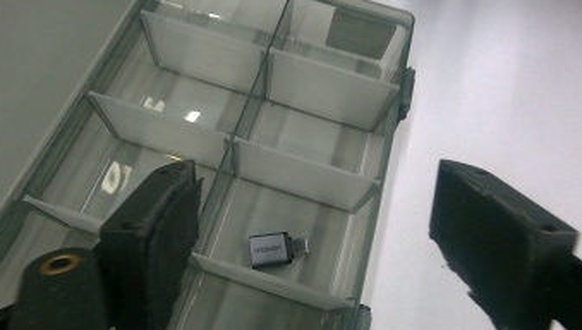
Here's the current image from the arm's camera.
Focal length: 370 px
Of pixel (62, 145) and pixel (342, 244), the one with the larger depth is pixel (342, 244).
Pixel (356, 287) lies at roughly 142 mm from the camera.
In this photo, of pixel (541, 4) and pixel (172, 229), the more distant one is pixel (541, 4).
Taking depth into account, pixel (62, 145) and pixel (541, 4) are 314 mm apart.
The camera sees pixel (222, 11) at a depth of 222 mm.
Pixel (426, 119) has a depth from the camera of 218 mm.
